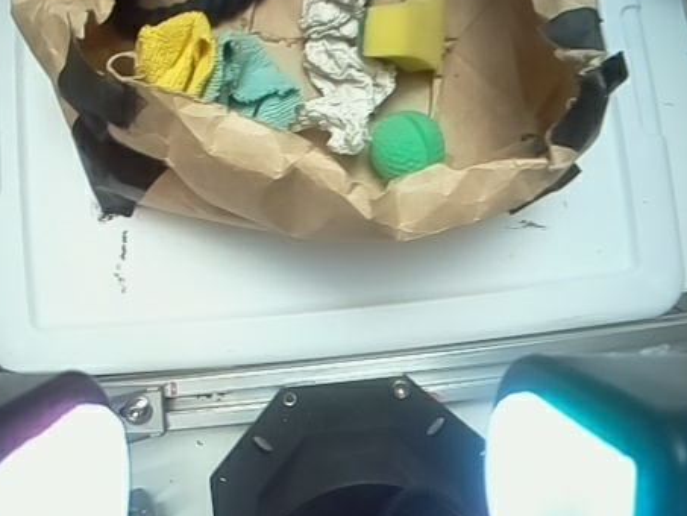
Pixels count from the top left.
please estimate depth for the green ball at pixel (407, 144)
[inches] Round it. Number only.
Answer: 10
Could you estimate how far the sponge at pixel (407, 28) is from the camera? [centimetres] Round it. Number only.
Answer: 26
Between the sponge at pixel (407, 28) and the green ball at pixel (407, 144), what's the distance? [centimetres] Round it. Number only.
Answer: 6
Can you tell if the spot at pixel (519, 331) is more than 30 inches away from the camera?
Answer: No
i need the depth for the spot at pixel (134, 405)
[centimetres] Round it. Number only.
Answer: 28
